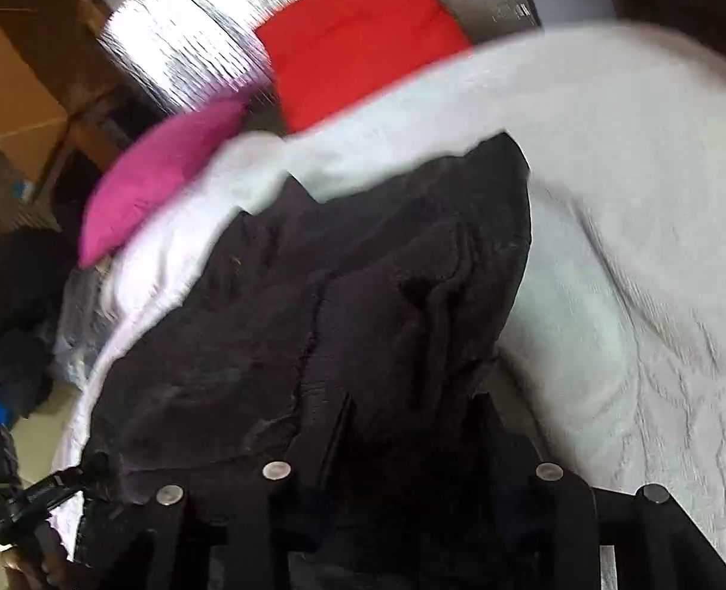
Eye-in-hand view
Q: between the spot at pixel <195, 208> and the spot at pixel <673, 205> which is further from camera
A: The spot at pixel <195, 208>.
Q: between the spot at pixel <701, 242> and the spot at pixel <528, 105> which is further from camera
A: The spot at pixel <528, 105>.
Q: between the spot at pixel <500, 496> and the spot at pixel <403, 70> which is further from camera
A: The spot at pixel <403, 70>.
Q: Give the depth of the spot at pixel <711, 242> relative to the camera.
A: 12.7 centimeters.
Q: what's the real distance the spot at pixel <528, 105> to the spot at pixel <701, 242>
A: 21.5 centimeters.
Q: I want to know how far the spot at pixel <195, 208> is from the spot at pixel <500, 496>.
A: 60.2 centimeters.
Q: how far the spot at pixel <711, 242> from the spot at pixel <673, 205>
A: 3.5 centimeters.
